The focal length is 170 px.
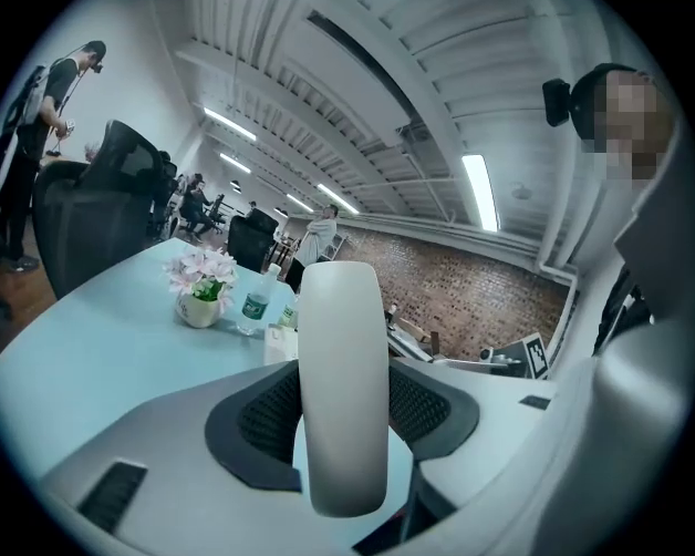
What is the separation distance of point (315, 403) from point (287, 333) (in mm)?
427

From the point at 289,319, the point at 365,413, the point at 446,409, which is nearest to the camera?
the point at 446,409

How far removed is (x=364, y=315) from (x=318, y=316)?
2.3 cm

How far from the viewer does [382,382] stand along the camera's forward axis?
0.077 m

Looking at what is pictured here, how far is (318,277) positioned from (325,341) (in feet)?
0.112

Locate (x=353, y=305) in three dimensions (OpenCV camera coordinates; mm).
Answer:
(3, 14, 83)

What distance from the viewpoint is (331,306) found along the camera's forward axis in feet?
0.271

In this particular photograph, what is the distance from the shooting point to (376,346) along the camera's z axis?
81 mm

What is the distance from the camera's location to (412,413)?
0.200ft

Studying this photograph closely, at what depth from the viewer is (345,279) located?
0.087 m

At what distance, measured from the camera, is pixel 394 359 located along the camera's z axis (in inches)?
3.43

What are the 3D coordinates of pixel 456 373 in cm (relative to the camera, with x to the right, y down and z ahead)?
(4.6, 4.0, 5.7)

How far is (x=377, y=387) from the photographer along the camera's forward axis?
0.248 ft

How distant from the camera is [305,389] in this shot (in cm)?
7.5

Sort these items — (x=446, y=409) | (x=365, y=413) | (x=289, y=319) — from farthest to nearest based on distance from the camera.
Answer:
1. (x=289, y=319)
2. (x=365, y=413)
3. (x=446, y=409)

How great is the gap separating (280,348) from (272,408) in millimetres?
387

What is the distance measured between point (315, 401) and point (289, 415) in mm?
18

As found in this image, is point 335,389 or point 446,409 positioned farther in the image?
point 335,389

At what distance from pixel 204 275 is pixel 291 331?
0.915ft

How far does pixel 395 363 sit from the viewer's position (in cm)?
8.2

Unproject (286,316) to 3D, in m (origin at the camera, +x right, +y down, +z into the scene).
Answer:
(-0.185, 0.115, 0.479)

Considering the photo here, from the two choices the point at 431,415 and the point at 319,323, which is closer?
the point at 431,415

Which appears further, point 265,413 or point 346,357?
point 346,357
